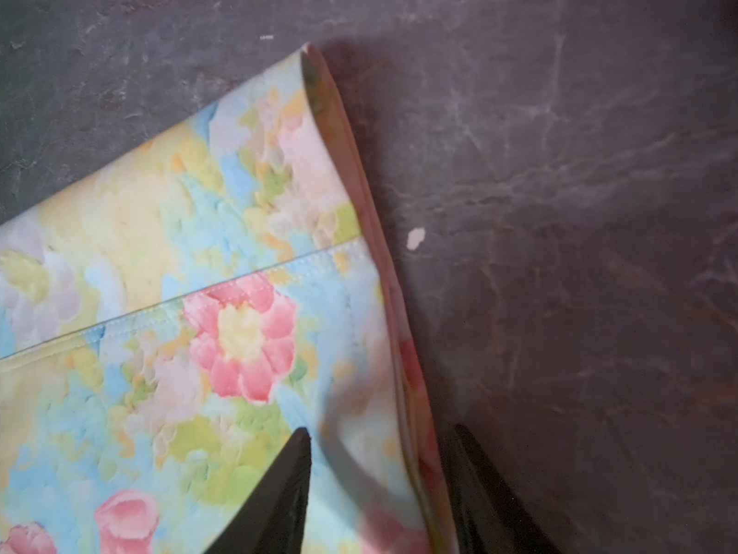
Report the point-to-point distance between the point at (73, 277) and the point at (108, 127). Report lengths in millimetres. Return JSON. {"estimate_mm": 77}
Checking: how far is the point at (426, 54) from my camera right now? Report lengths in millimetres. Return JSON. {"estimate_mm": 103}
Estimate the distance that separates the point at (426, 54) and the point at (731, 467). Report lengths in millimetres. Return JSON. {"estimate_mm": 138}
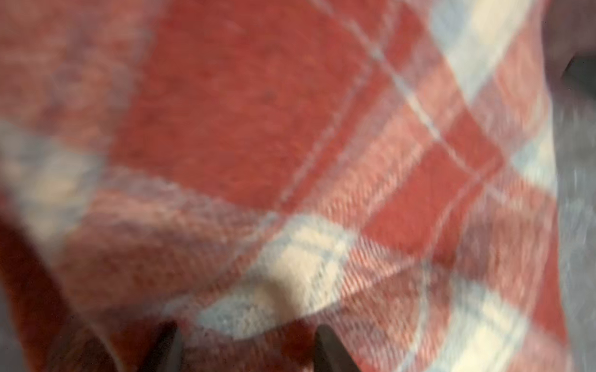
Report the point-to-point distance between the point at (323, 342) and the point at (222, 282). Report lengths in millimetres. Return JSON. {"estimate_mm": 33}
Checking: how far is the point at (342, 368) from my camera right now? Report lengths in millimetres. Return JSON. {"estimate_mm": 81}
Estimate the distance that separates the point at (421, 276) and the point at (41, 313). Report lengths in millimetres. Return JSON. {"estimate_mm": 129}
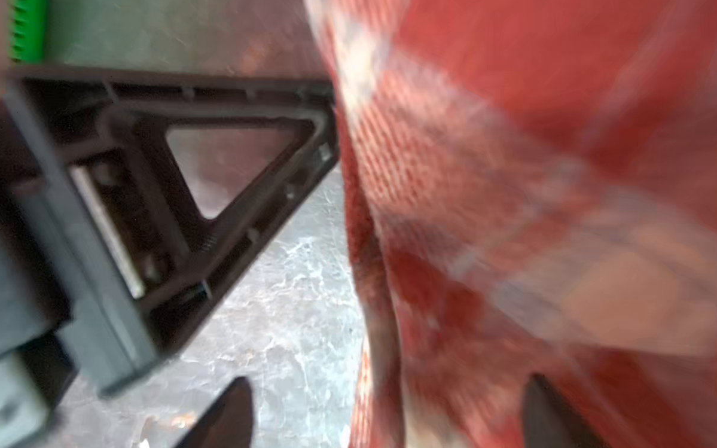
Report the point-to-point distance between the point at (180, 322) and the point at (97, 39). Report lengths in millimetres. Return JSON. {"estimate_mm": 226}
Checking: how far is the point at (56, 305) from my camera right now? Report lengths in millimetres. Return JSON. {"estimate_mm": 85}
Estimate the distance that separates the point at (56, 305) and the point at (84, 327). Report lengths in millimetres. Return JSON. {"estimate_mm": 7}
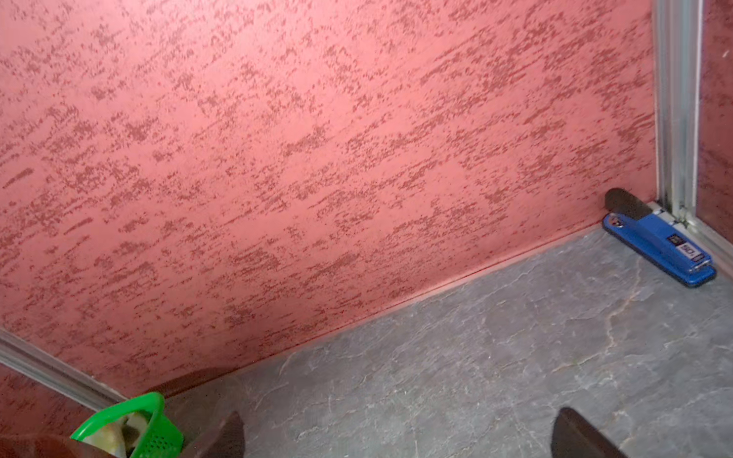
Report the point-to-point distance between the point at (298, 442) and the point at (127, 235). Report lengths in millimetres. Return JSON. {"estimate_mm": 410}
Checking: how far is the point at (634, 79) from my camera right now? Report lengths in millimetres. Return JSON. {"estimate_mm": 412}
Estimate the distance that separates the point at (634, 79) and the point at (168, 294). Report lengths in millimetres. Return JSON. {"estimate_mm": 799}
